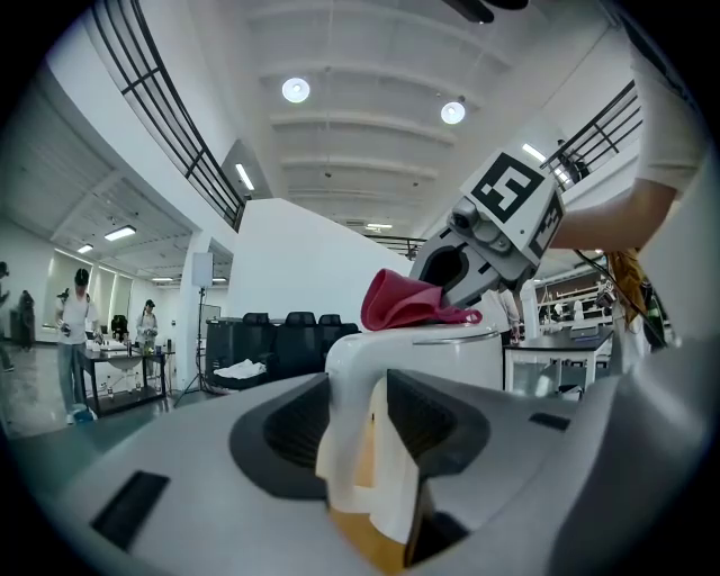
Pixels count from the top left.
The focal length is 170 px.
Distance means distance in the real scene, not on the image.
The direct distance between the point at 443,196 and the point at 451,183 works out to 0.55m.
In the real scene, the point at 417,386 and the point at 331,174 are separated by 6.21m, point to point.
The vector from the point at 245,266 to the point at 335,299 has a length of 1.83m.
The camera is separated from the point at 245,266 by 2.84m.
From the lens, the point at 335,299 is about 2.99m away.
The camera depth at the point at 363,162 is 4.55m.
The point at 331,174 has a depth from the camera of 4.92m.
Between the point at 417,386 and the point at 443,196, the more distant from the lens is the point at 443,196.
